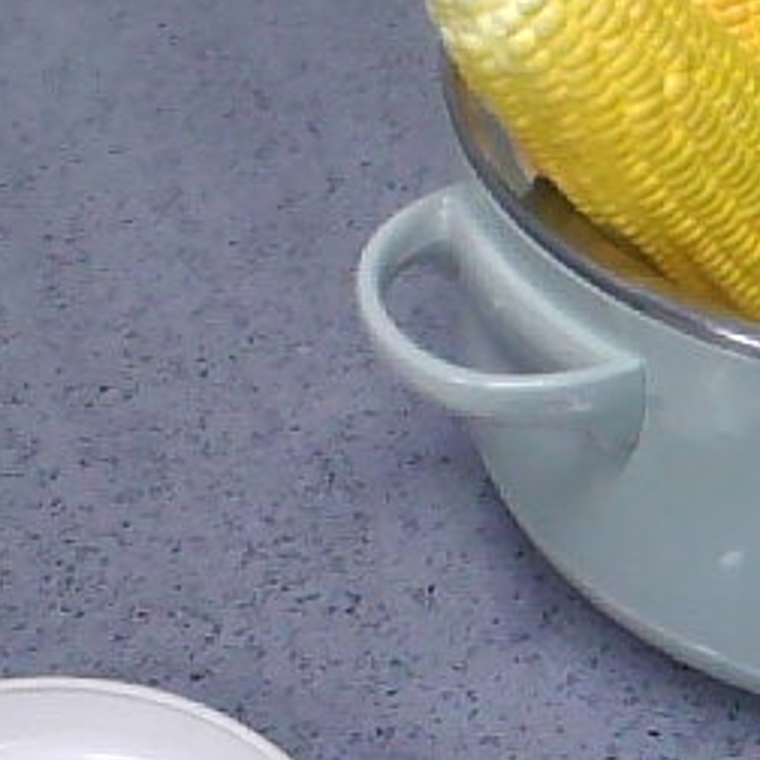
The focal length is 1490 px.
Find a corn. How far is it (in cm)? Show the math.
Position in the image: (610, 76)
Edges: (547, 175), (705, 13)
Apparent size = √((705 − 547)² + (175 − 13)²) = 226 px
Actual size ≈ 4.4 cm
Distance from the camera = focal length × actual size ÷ apparent size = 1490 × 4.4 ÷ 226 = 29.0 cm
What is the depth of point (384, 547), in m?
0.427
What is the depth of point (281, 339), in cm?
48.5
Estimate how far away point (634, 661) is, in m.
0.396
